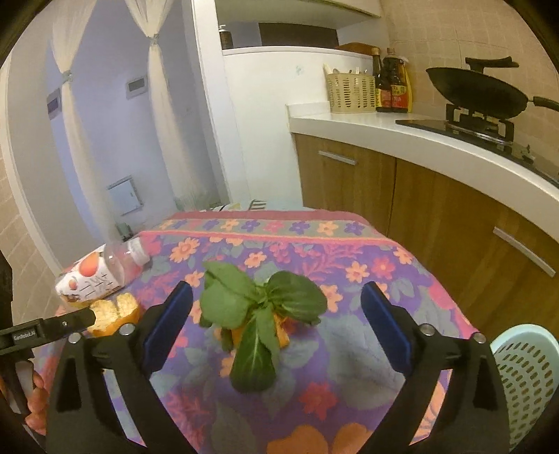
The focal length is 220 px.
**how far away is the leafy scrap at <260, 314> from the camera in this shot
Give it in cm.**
roughly 12.9 centimetres

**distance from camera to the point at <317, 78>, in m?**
roughly 0.600 metres

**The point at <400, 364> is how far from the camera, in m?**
roughly 0.061 metres

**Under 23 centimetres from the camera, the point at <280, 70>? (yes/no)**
no

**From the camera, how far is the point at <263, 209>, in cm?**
roughly 36.5 centimetres

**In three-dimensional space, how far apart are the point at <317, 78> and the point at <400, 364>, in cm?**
roughly 78.4 centimetres

